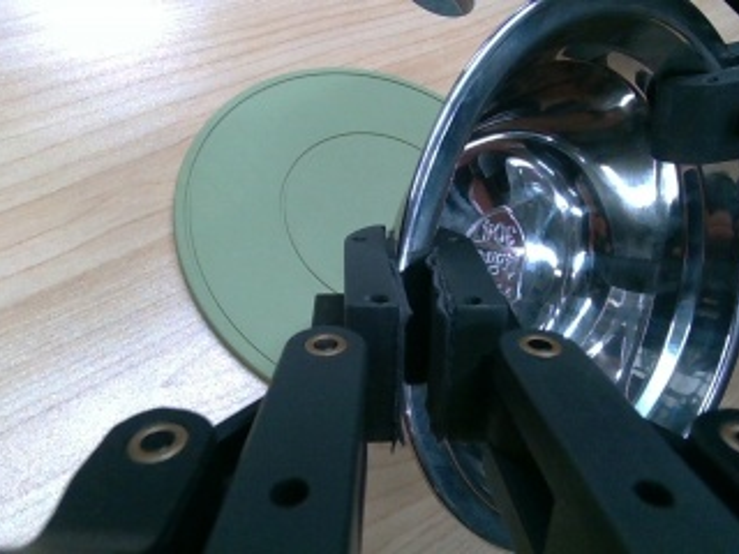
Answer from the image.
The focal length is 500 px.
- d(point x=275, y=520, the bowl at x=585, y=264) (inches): 6
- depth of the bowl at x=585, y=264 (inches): 7
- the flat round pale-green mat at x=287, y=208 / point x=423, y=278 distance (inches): 4
